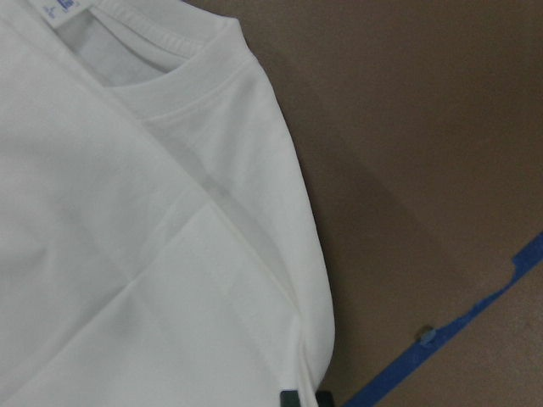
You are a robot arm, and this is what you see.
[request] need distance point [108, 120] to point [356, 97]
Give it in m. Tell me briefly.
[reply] Looks like 0.133 m.
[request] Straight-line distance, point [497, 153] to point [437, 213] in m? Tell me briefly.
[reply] It's about 0.042 m.
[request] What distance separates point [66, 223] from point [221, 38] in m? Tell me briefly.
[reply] Best guess: 0.131 m.
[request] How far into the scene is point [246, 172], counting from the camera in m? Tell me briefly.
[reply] Point [246, 172] sits about 0.205 m away.
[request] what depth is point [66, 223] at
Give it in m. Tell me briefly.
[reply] I'd say 0.215 m.
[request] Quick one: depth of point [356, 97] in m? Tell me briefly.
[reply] Somewhere near 0.204 m.
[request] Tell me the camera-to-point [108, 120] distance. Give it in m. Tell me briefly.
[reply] Depth: 0.212 m.
